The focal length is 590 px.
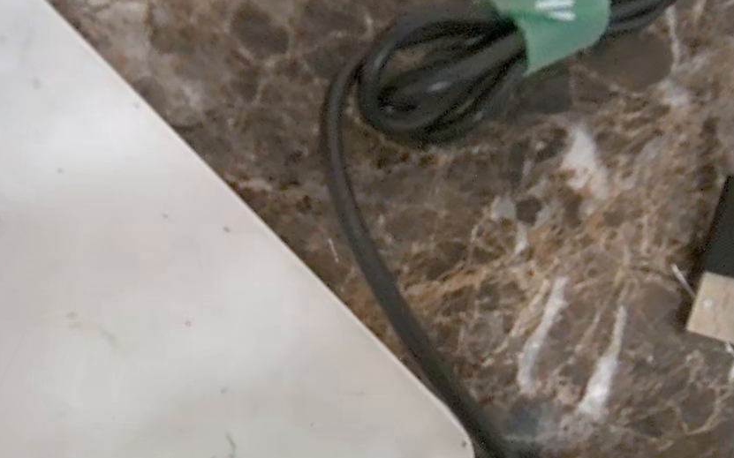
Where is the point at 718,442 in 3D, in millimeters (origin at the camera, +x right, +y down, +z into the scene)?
(79, 46, 131)

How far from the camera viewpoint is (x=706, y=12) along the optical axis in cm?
13.5

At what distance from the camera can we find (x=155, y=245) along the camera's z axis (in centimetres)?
9.6

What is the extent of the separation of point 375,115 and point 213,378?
0.05 metres

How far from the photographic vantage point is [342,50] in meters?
0.12

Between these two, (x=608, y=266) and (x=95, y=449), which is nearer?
(x=95, y=449)

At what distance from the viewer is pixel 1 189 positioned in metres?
0.09

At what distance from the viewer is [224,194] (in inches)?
3.89

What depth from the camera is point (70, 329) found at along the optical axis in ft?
0.30

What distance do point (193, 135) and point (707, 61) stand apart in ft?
0.36

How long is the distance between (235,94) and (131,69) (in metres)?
0.02

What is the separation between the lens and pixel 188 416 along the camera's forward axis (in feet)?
0.31

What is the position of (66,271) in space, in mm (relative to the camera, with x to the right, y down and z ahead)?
(-48, 7, 93)

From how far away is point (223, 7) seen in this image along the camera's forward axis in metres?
0.11

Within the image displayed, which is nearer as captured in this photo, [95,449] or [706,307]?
[95,449]

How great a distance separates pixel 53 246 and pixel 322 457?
5.5cm

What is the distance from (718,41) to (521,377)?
81mm

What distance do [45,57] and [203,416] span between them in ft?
0.19

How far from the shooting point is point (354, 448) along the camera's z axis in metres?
0.10

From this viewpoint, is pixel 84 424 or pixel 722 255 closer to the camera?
pixel 84 424

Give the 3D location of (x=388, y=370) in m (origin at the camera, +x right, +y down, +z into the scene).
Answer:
(0.004, 0.024, 0.104)
